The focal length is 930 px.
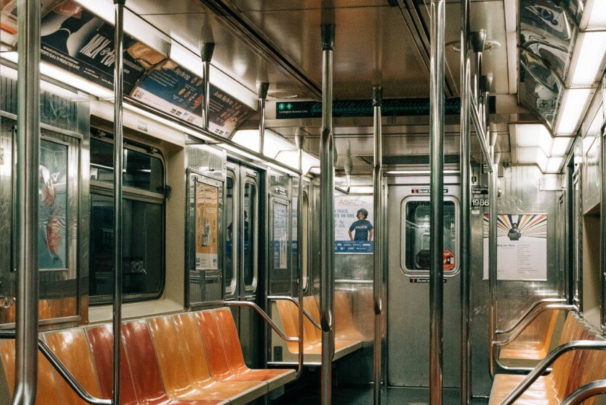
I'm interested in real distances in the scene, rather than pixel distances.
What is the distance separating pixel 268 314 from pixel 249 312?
46 centimetres

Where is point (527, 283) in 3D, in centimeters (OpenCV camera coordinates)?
(240, 87, 993)

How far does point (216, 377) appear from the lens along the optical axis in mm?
6356

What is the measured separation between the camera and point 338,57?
6.00 m

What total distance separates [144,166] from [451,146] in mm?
5122

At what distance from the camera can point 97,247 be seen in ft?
18.0

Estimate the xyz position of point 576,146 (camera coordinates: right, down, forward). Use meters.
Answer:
(2.29, -0.46, 7.77)

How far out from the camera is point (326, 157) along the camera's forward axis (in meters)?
4.32

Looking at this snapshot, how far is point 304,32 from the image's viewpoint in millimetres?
5274

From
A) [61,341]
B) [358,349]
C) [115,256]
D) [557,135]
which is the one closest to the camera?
[115,256]

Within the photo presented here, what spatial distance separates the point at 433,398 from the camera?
2.45 meters

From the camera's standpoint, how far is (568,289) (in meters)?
8.75

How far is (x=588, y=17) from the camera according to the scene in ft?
13.6

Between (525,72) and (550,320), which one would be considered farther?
(550,320)

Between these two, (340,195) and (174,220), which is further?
(340,195)

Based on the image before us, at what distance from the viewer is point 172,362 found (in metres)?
5.75

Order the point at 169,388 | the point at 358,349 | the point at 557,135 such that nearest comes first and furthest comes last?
the point at 169,388
the point at 557,135
the point at 358,349

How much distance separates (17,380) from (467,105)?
2594mm

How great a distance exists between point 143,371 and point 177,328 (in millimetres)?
713

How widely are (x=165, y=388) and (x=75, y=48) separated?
2048 millimetres

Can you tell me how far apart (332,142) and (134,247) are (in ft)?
7.36

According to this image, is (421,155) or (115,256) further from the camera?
(421,155)

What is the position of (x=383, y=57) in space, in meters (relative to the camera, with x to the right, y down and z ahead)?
(0.52, -0.93, 5.99)
